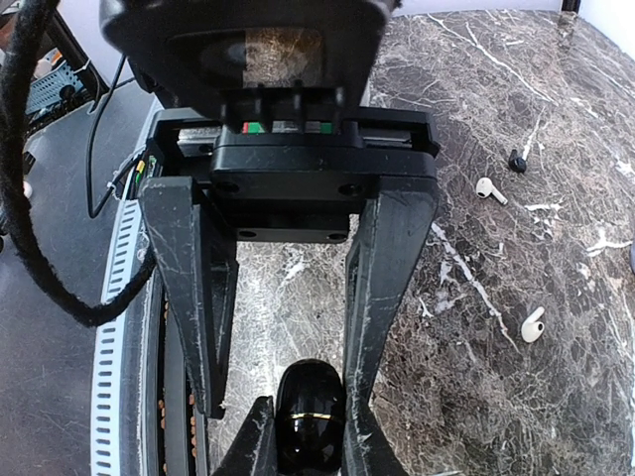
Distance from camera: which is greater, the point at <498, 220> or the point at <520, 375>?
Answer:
point at <498, 220>
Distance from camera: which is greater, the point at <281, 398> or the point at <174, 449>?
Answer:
point at <174, 449>
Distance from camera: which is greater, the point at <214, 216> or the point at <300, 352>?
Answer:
point at <300, 352>
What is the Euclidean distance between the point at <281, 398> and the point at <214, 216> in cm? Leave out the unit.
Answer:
6.3
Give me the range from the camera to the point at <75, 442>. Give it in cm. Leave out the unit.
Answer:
23.1
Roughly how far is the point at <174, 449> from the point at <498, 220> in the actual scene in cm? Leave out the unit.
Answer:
33.4
